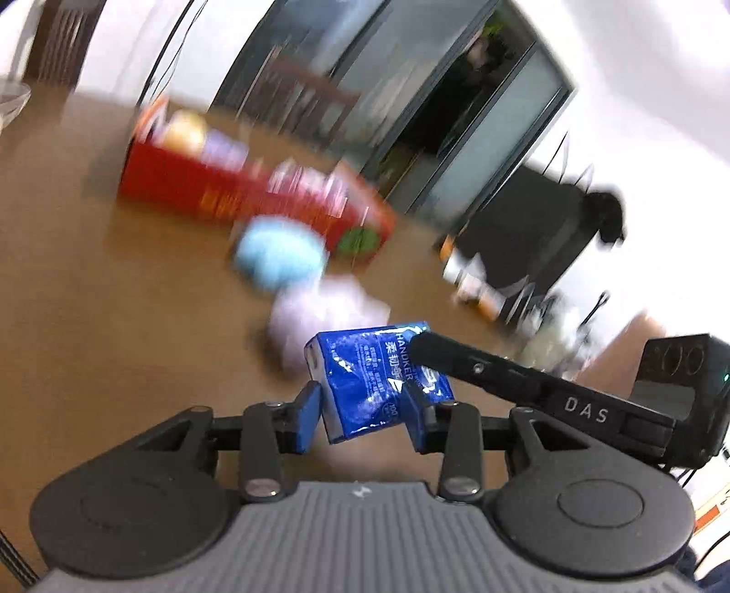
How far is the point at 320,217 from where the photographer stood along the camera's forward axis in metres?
0.374

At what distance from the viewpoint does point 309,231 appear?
0.383m

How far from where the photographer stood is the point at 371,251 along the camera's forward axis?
0.441 m

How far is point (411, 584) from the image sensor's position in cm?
3.6

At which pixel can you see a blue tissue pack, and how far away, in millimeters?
(369,384), 175 millimeters

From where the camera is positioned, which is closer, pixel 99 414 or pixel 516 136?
pixel 99 414

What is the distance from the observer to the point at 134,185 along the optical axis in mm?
259

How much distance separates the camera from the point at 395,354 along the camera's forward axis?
19.0cm

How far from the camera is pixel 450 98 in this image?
219.4 centimetres

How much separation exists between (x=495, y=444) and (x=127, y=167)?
346 mm

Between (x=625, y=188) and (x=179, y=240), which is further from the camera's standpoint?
(x=625, y=188)

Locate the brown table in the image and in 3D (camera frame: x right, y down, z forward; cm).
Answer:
(114, 319), at (-16.0, 1.0, 17.8)

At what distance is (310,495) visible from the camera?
0.193ft

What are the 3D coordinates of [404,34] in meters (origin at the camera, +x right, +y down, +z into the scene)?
(0.266, -1.729, 1.666)

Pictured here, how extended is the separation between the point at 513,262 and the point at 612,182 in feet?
8.310

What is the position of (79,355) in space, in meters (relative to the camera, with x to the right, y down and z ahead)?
(-0.163, 0.029, 0.144)

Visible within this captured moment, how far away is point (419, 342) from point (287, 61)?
1275mm

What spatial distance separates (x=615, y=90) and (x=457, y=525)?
3674mm

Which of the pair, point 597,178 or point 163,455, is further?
point 597,178
